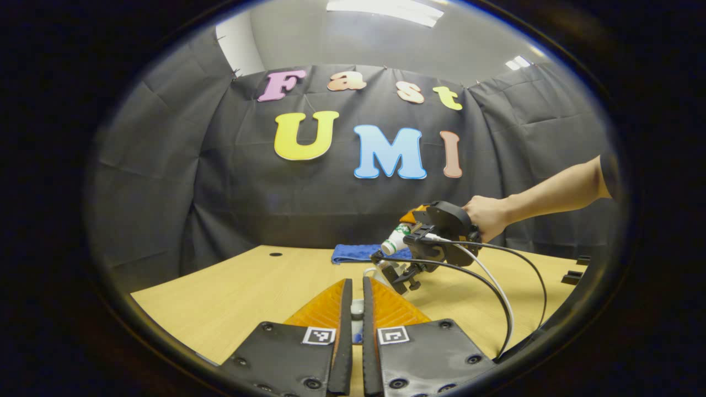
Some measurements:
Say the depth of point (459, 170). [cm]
Approximately 96.3 cm.
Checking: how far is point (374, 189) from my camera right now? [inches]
Approximately 35.8 in.
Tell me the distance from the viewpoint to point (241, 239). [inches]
Approximately 33.8 in.
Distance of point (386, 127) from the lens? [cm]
Approximately 95.4 cm.
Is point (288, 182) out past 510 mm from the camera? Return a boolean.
True
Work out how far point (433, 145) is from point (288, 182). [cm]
Approximately 89.8 cm.
